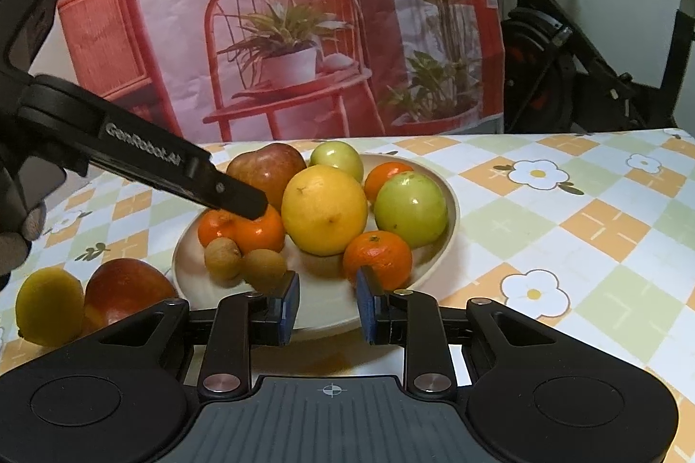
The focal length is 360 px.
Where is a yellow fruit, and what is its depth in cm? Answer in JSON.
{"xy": [324, 210], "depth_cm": 20.2}
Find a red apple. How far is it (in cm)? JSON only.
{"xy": [124, 286], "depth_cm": 16.8}
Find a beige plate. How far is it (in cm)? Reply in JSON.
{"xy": [326, 299], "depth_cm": 20.3}
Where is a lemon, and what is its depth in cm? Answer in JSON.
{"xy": [50, 299], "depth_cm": 18.3}
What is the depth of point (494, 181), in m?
0.279
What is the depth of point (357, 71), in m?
0.930
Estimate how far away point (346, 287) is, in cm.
20.8
